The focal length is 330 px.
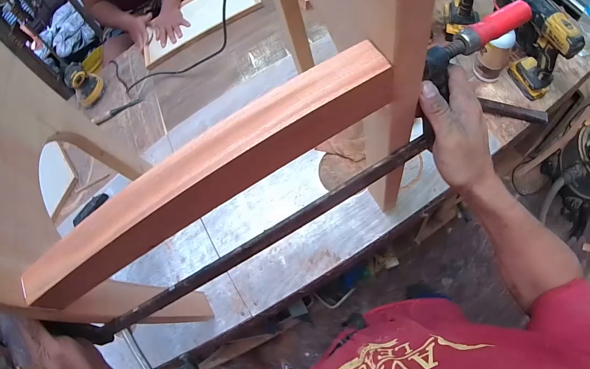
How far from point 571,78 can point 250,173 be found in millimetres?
846

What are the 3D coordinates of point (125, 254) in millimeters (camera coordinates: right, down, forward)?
(-149, 61, 257)

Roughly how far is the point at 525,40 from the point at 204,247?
0.898 m

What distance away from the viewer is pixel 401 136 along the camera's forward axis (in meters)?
0.342

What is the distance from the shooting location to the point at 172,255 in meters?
0.681

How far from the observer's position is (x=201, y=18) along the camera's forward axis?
0.931m

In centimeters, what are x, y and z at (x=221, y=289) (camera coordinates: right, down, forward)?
(-15.1, 20.9, 62.9)

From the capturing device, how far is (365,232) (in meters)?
0.602

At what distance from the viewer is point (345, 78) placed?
0.721 ft

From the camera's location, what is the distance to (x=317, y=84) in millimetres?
224

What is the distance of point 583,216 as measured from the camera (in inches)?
45.28

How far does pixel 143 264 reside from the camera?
69.3 cm

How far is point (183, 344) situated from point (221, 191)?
524 mm

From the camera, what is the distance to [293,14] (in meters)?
0.476

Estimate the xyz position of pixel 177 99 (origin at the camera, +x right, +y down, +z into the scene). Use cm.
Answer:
(-31.2, -21.1, 80.7)

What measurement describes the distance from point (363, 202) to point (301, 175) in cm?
13.9

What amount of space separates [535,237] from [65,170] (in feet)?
3.585
